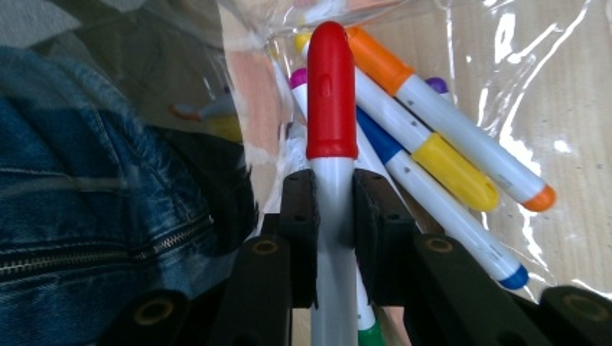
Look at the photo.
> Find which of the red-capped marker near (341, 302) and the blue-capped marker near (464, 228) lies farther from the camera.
The blue-capped marker
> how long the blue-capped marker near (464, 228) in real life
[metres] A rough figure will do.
About 0.11 m
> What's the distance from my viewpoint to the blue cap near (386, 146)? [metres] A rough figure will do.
About 0.17 m
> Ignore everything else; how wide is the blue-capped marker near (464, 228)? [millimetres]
About 13 mm
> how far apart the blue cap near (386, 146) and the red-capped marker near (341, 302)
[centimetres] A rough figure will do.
About 10 cm
